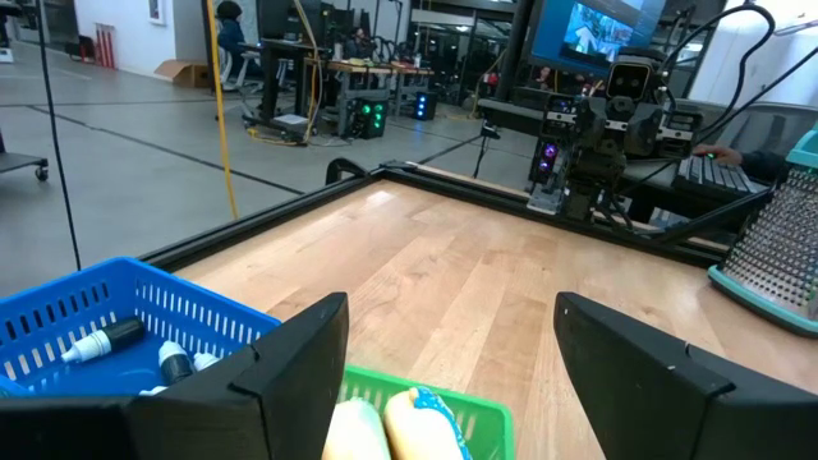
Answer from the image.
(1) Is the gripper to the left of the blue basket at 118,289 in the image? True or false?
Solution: false
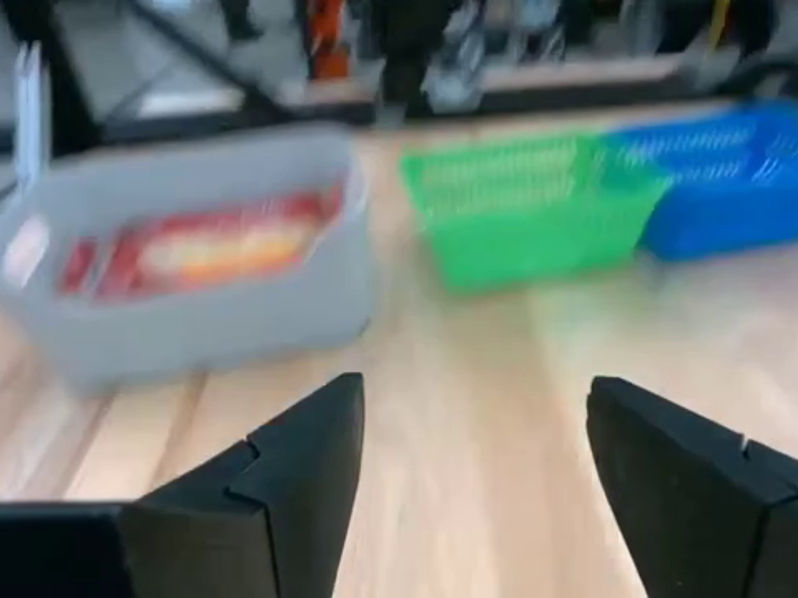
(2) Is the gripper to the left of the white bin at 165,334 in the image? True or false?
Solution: false
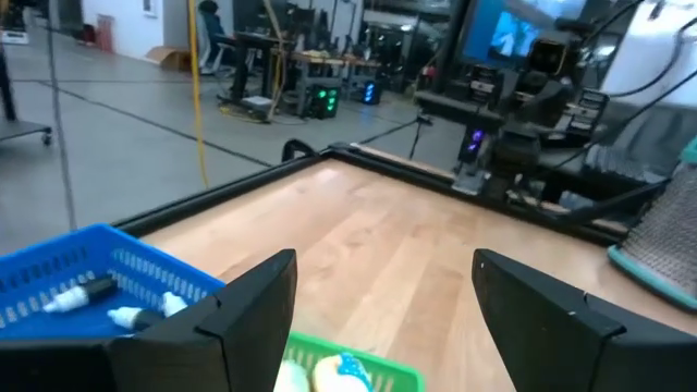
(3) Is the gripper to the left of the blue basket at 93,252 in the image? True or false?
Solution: false
